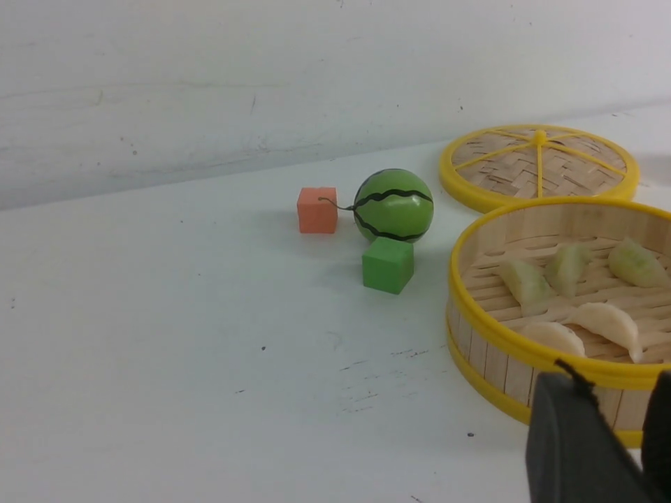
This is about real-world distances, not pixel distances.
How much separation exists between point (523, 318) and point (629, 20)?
1.815 ft

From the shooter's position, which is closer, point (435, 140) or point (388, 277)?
point (388, 277)

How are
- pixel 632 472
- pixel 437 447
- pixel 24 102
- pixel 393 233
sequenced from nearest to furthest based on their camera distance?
1. pixel 632 472
2. pixel 437 447
3. pixel 393 233
4. pixel 24 102

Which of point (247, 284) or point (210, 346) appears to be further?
point (247, 284)

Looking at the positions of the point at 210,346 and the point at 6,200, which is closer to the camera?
the point at 210,346

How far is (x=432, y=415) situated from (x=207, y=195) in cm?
41.2

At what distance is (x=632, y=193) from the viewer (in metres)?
0.659

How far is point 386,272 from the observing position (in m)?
0.544

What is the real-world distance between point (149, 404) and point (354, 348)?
0.155 m

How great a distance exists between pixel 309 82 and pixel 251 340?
36.9 cm

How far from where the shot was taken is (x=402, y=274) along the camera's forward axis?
1.794ft

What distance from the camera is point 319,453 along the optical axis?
0.411 metres

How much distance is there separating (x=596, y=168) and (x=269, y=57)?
0.385m

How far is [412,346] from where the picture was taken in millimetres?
492

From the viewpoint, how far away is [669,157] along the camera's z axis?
746 millimetres

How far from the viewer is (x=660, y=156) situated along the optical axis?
2.464 feet

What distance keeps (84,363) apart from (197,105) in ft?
1.157

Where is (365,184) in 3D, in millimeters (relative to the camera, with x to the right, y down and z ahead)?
(29, -63, 593)

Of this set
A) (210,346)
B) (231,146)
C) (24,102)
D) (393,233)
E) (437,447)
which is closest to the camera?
(437,447)

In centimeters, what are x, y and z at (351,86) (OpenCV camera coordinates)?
(2.0, -20.1, 77.3)

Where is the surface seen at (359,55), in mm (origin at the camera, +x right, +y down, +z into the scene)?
(29, -233, 755)

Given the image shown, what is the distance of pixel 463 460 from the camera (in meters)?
0.398

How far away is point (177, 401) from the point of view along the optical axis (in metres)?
0.461
